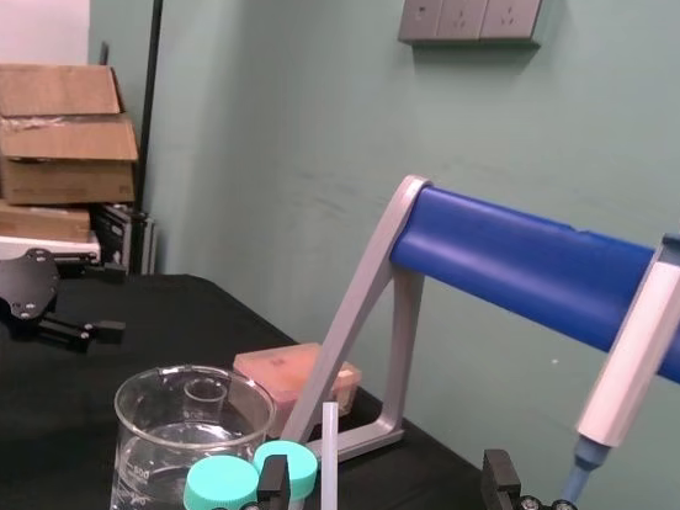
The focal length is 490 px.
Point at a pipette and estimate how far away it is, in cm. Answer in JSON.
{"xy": [676, 267], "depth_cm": 24.9}
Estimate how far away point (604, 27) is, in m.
0.655
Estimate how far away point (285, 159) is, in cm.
118.7
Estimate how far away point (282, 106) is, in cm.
118.2
